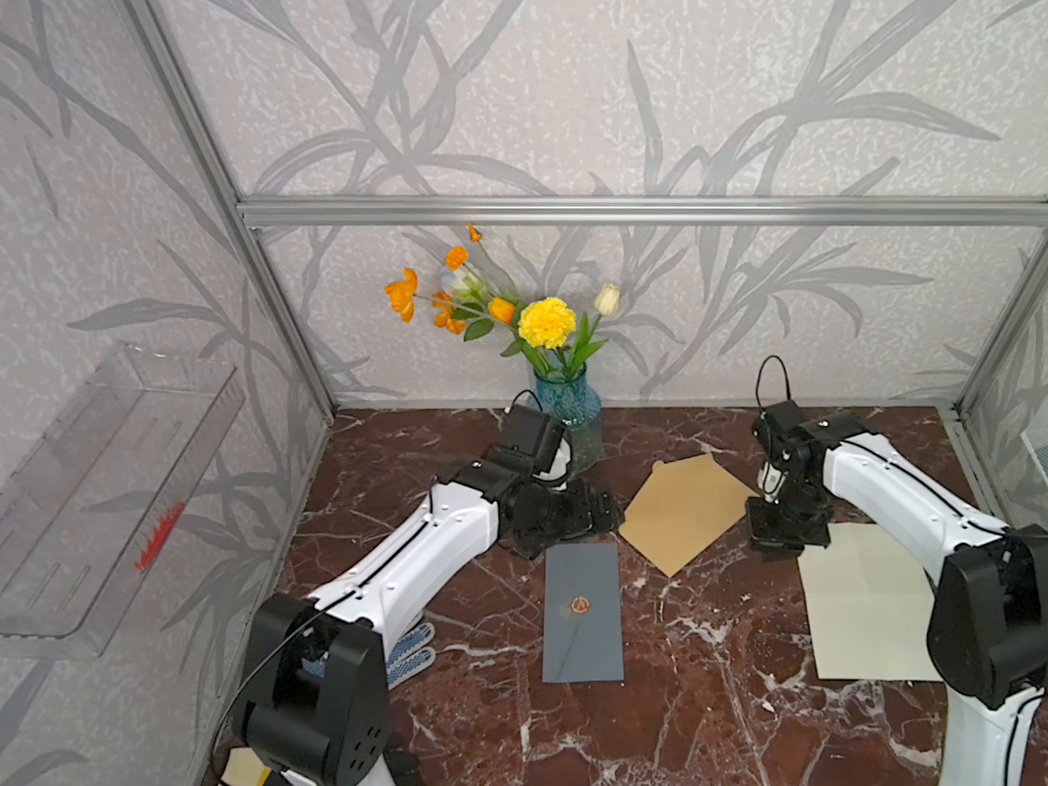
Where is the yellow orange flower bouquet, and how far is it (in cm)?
(467, 297), 102.9 cm
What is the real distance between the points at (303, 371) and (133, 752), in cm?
62.6
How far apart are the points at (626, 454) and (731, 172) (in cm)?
47.3
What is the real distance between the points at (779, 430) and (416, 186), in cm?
61.8
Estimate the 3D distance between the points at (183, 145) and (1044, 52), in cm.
109.3
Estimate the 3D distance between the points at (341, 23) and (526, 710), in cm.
87.8
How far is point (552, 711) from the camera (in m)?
0.879
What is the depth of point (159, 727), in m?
0.832
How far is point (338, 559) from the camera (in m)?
1.032
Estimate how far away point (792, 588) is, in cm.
99.5
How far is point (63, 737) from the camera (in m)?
0.694
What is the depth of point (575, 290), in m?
1.093
